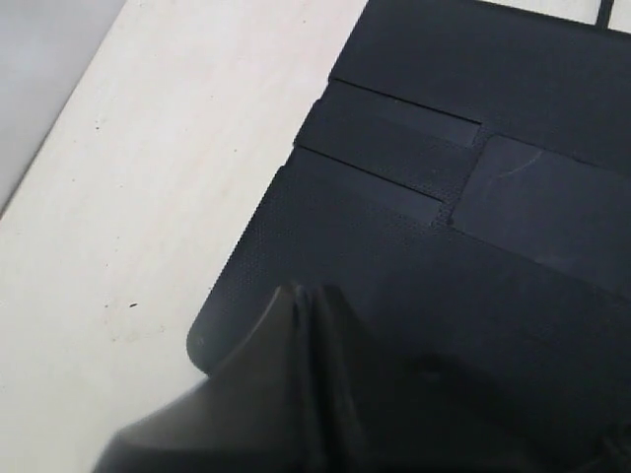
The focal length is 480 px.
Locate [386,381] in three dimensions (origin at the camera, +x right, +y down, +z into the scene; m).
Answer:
(0.011, 0.025, 0.074)

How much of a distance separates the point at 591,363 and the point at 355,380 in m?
0.133

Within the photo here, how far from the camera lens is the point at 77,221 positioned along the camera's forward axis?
35.6 cm

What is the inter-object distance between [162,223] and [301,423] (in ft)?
0.946

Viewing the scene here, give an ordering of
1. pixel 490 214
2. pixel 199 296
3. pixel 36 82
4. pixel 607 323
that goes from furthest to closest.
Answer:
1. pixel 36 82
2. pixel 199 296
3. pixel 490 214
4. pixel 607 323

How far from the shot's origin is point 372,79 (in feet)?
0.753

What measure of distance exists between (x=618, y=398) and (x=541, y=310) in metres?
0.035

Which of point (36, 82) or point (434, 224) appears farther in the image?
point (36, 82)

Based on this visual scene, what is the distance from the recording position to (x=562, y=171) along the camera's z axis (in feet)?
0.629

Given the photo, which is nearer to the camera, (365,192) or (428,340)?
(428,340)

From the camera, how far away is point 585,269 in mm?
179

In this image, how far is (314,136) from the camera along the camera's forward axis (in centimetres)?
23.2

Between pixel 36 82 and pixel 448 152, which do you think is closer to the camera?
pixel 448 152

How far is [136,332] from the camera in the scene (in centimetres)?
30.9

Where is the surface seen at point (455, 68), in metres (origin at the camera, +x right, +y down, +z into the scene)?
(0.064, -0.065, 0.218)

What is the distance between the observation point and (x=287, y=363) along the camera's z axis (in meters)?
0.079

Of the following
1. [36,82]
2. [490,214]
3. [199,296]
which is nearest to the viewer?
[490,214]

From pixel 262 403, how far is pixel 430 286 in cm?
13.8

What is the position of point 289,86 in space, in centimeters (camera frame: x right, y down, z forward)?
(-1.6, -8.7, 33.0)

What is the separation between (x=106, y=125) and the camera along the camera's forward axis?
14.87 inches

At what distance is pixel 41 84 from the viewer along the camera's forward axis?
0.373 m

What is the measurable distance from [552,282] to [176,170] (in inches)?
9.83

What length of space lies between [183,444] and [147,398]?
268 millimetres
